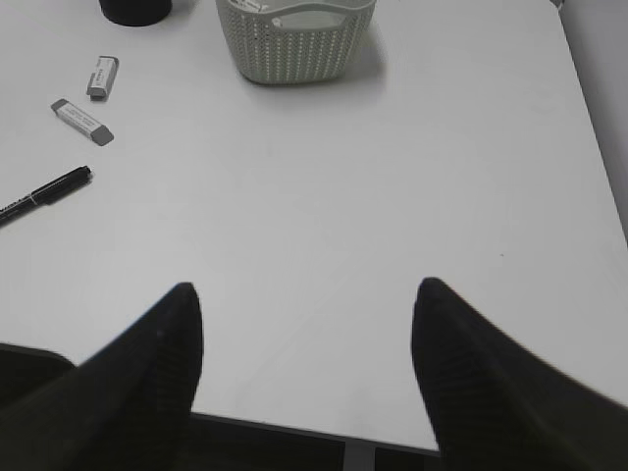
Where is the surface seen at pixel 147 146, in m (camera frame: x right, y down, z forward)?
(-0.152, -0.064, 0.435)

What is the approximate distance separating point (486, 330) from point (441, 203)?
34.4cm

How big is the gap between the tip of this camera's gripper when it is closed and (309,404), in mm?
223

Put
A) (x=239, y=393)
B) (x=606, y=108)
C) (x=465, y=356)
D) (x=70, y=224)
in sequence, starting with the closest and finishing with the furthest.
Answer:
(x=465, y=356) → (x=239, y=393) → (x=70, y=224) → (x=606, y=108)

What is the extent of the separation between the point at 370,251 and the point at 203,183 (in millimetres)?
155

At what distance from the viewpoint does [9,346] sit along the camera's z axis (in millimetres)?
326

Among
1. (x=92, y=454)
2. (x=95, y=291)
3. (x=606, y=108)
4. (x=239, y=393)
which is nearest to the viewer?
(x=92, y=454)

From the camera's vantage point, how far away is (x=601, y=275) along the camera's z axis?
0.399 meters

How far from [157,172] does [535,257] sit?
32.8cm

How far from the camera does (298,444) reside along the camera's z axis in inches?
12.51

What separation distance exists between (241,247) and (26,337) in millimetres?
159

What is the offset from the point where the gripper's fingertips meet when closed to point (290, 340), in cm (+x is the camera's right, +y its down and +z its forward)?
(-1.7, 6.2, 22.3)

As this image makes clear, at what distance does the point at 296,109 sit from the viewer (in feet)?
1.572

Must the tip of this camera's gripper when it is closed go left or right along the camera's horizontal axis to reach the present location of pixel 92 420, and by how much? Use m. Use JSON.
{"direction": "left", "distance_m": 0.029}

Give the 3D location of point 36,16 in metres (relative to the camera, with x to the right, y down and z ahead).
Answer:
(-0.301, -0.217, 0.522)

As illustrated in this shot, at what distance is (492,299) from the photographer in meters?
0.377

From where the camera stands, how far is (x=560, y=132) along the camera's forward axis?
491 millimetres

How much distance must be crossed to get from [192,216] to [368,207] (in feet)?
0.487

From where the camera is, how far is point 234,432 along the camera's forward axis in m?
0.315

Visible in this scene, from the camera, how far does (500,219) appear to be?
42.3 cm

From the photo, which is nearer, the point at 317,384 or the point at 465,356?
the point at 465,356

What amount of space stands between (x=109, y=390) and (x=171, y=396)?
0.024 metres

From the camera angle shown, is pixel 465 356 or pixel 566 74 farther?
pixel 566 74

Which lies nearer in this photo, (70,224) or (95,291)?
(95,291)

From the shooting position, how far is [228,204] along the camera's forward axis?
1.331 ft

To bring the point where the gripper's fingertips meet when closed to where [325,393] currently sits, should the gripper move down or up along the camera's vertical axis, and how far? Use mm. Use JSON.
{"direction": "down", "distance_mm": 93}

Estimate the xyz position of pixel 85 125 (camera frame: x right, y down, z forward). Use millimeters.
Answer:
(-204, -82, 430)
